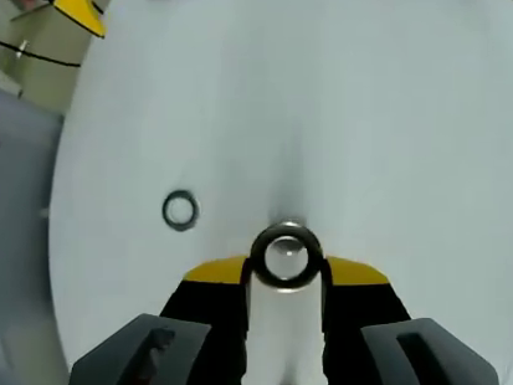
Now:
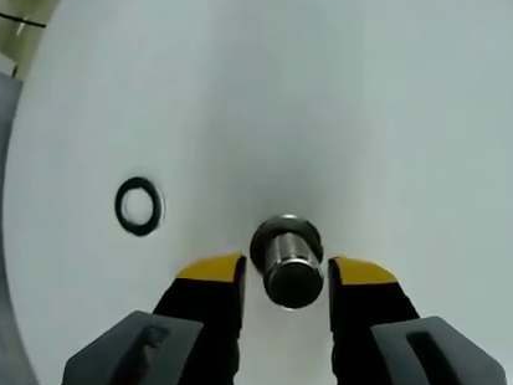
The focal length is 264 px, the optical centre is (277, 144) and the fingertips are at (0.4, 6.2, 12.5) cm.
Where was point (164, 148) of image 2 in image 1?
[193, 167]
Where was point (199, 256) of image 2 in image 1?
[212, 257]
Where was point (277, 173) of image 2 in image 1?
[283, 187]
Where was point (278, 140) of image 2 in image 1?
[282, 164]
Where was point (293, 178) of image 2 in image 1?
[296, 189]
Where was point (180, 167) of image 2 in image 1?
[206, 180]
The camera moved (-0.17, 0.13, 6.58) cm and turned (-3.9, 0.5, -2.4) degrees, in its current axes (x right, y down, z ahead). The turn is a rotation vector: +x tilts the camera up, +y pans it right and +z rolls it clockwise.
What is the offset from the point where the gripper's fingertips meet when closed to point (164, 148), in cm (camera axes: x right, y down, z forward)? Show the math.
In image 1: (193, 167)
Lens distortion: too large to triangulate
Estimated depth ≈ 14.6 cm
Right of the camera ≈ -6.7 cm
Down from the camera ≈ 0.2 cm
Offset = (right, down, depth) − fingertips = (-6.7, 0.2, 14.6) − (0.4, 6.2, 12.5) = (-7.1, -6.0, 2.1) cm
Would the fingertips close on that exact spot? no
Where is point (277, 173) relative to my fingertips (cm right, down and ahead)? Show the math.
In image 1: (283, 187)
Lens distortion: small
Corrected for the turn = (283, 187) rotated by (3.9, -0.5, 2.4) degrees = (279, 169)
Parallax in y = 169 − 173 = -4 px, too small to triangulate
Estimated depth ≈ 14.4 cm
Right of the camera = (x − centre x) × depth ÷ focal length = (277 − 277) × 14.4 ÷ 264 = 0.0 cm
Down from the camera = (y − centre y) × depth ÷ focal length = (173 − 144) × 14.4 ÷ 264 = 1.6 cm
Offset = (right, down, depth) − fingertips = (0.0, 1.6, 14.4) − (0.4, 6.2, 12.5) = (-0.4, -4.6, 1.9) cm
Would the fingertips close on that exact spot? no
